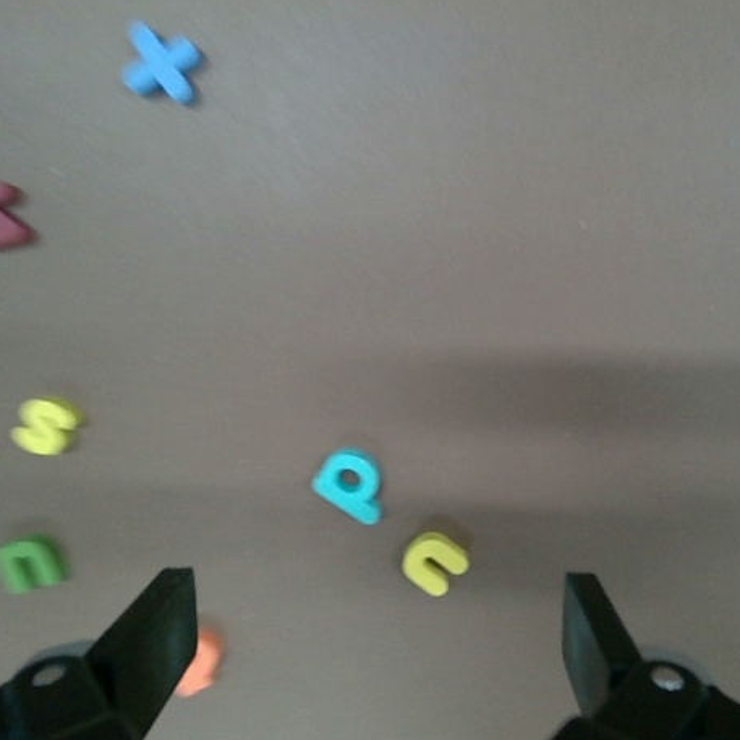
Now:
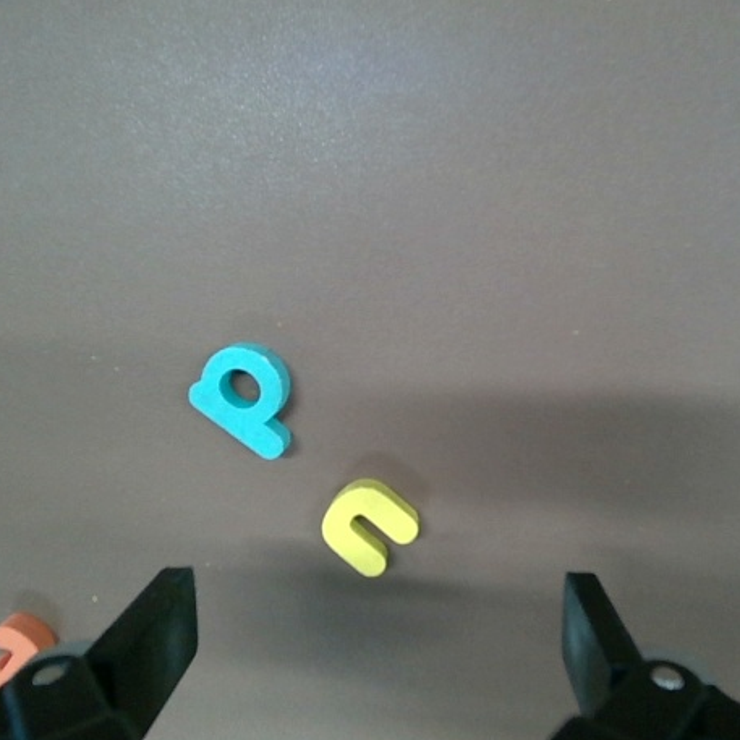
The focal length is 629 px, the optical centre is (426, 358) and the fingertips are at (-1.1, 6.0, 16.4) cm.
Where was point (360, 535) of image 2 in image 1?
[429, 570]
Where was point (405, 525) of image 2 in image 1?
[459, 562]
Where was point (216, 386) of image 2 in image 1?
[330, 479]
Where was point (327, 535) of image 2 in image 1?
[407, 571]
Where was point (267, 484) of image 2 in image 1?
[367, 541]
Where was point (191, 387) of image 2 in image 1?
[314, 480]
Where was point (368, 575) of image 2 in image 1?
[435, 595]
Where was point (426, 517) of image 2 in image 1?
[474, 555]
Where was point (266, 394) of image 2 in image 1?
[365, 483]
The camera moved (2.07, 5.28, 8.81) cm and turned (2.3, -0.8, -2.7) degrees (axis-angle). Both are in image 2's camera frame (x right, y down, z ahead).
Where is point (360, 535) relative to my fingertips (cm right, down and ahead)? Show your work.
Match in image 1: (429, 570)
Lens distortion: small
Corrected for the turn = (429, 570) rotated by (-2.3, 0.8, 2.7) degrees = (427, 599)
Shift in x = 427 - 360 = 67 px
Pixels from centre = 427 - 426 = 1 px
Depth = (focal length * move right - pixels from centre * move ahead) / shift = (629 * 2.07 - 1 * 8.81) / 67 = (1302.03 - 8.81) / 67 = 1293.22 / 67 = 19.3 cm
Right of the camera = (x - centre x) * depth / focal length = (360 - 426) * 19.3 / 629 = -2.0 cm
Down from the camera = (y - centre y) * depth / focal length = (535 - 358) * 19.3 / 629 = 5.4 cm
From the fingertips = (right, down, depth) - fingertips = (-2.0, 5.4, 19.3) - (-1.1, 6.0, 16.4) = (-0.9, -0.6, 2.9) cm
Between the fingers? no
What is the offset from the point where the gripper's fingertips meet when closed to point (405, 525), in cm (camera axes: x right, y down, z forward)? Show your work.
Match in image 1: (459, 562)
Lens distortion: small
Corrected for the turn = (459, 562) rotated by (-2.3, 0.8, 2.7) degrees = (458, 592)
Shift in y = 592 - 525 = 67 px
Pixels from centre = 592 - 358 = 234 px
Depth = (focal length * move down - pixels from centre * move ahead) / shift = (629 * 5.28 - 234 * 8.81) / 67 = (3321.12 - 2061.54) / 67 = 1259.58 / 67 = 18.8 cm
Right of the camera = (x - centre x) * depth / focal length = (405 - 426) * 18.8 / 629 = -0.6 cm
Down from the camera = (y - centre y) * depth / focal length = (525 - 358) * 18.8 / 629 = 5.0 cm
From the fingertips = (right, down, depth) - fingertips = (-0.6, 5.0, 18.8) - (-1.1, 6.0, 16.4) = (0.5, -1.0, 2.4) cm
Between the fingers? no
